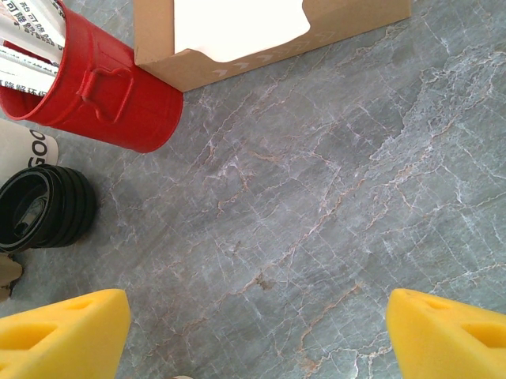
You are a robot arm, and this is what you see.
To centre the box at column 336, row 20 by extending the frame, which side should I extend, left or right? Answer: right
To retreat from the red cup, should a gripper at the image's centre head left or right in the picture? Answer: right
